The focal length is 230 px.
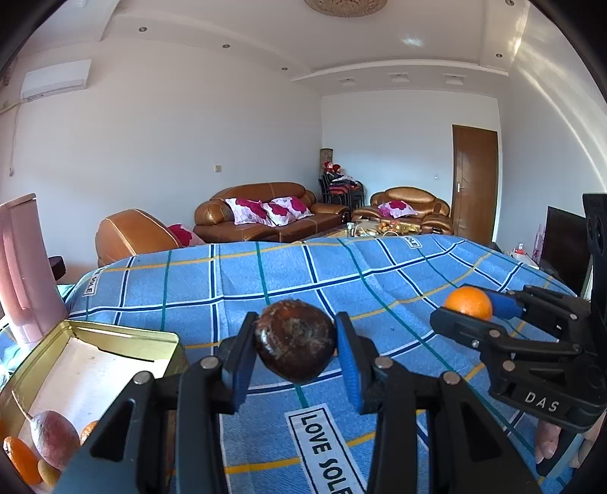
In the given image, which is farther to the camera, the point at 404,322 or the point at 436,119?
the point at 436,119

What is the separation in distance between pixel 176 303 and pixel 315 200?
3.69m

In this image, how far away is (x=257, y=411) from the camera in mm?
166

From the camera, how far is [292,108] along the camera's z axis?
135.64 inches

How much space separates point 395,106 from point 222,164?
3.27 m

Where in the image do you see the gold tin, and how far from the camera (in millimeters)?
[125, 341], 190 millimeters

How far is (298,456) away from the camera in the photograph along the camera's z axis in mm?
125

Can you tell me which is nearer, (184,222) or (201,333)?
(201,333)

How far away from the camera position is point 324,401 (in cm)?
17.7

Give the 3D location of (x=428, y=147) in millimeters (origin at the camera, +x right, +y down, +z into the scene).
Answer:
(2317, -1976, 3263)

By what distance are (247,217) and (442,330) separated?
2377 millimetres

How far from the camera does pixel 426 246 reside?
1.423 ft

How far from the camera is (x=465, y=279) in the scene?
347 millimetres

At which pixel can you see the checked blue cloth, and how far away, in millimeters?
[266, 273], 353 millimeters

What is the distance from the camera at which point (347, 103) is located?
12.358ft

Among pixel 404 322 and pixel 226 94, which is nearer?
pixel 404 322

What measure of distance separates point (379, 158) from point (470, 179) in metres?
1.76

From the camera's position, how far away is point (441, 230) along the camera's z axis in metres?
2.75

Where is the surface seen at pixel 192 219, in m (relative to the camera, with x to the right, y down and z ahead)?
(-1.231, -0.478, 2.522)
